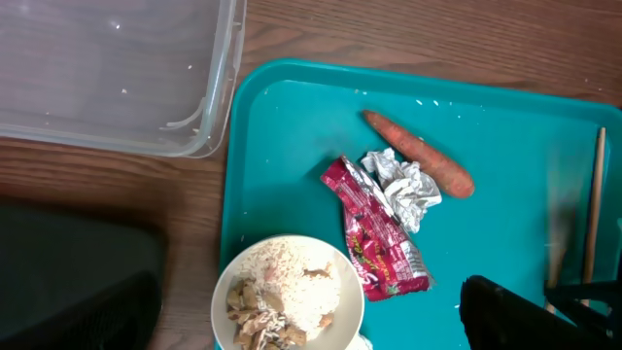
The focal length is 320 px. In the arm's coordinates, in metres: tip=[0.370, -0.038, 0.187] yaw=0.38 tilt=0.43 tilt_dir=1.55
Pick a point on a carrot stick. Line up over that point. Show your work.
Carrot stick: at (418, 155)
Where the gripper would land: (273, 201)
Error right in the image ≈ 0.125 m
Error up in the image ≈ 0.043 m
Image right, in the arm's axes = (cos(yaw), sin(yaw)) = (cos(0.38), sin(0.38)) = (0.929, 0.371)
Image up, in the arm's axes = (-sin(yaw), cos(yaw)) = (-0.371, 0.929)
Move = error right · image right + error up · image up = 0.125 · (0.929, 0.371) + 0.043 · (-0.371, 0.929) = (0.100, 0.086) m
Goal = tip + move = (0.370, -0.038) + (0.100, 0.086) = (0.470, 0.048) m
Length of the move = √(0.100² + 0.086²) = 0.132 m
Lined up before moving (within 0.02 m)? 0.132 ≥ 0.02, so no
